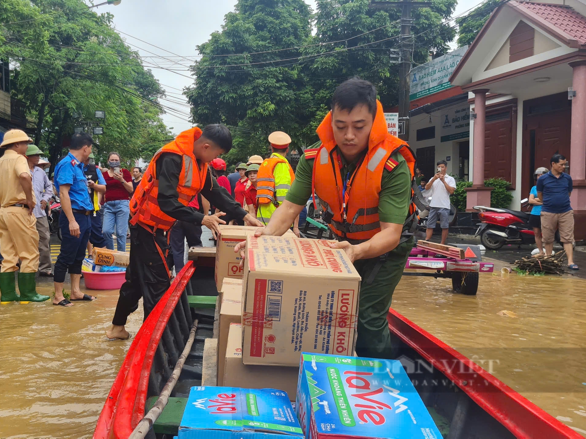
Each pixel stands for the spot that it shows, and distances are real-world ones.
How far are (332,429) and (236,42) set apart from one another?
24.7 m

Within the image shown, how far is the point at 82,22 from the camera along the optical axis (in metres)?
23.2

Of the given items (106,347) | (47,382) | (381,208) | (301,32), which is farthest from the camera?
(301,32)

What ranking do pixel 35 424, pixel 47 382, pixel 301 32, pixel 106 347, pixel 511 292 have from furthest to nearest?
pixel 301 32 > pixel 511 292 > pixel 106 347 > pixel 47 382 > pixel 35 424

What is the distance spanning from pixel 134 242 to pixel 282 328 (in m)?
2.33

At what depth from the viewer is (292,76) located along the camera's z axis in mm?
23645

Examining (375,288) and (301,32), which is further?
(301,32)

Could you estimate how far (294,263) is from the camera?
2.21 metres

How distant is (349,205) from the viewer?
2734mm

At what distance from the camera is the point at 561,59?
41.2 ft

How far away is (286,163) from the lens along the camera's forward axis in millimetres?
6377

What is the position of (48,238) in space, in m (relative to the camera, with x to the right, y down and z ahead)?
(-3.51, 0.28, 7.80)

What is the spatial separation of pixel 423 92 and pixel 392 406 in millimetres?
21362

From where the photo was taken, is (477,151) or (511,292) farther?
(477,151)

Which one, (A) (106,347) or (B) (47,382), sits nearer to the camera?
(B) (47,382)

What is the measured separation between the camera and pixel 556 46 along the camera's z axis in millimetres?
13227

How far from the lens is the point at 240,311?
10.0 feet

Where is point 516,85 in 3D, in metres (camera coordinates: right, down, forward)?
(5.92, -3.56, 15.15)

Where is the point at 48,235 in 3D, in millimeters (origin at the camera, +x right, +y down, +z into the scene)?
(-3482, 234, 7755)

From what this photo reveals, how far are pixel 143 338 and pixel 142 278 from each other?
1774 mm

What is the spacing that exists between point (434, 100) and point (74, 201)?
57.6 ft

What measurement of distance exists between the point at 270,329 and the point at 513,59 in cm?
1447

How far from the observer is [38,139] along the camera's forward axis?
2428 cm
